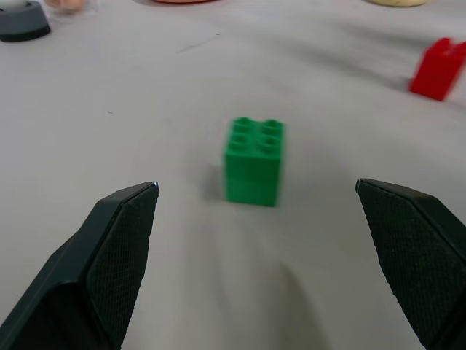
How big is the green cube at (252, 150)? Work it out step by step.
Physical span ≈ 4.7 cm
Edge pixels: (247, 202), (256, 121)
Span in the image = √((256 - 247)² + (202 - 121)²) = 81 px
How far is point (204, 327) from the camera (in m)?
0.116
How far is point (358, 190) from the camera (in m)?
0.104
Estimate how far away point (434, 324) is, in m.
0.063
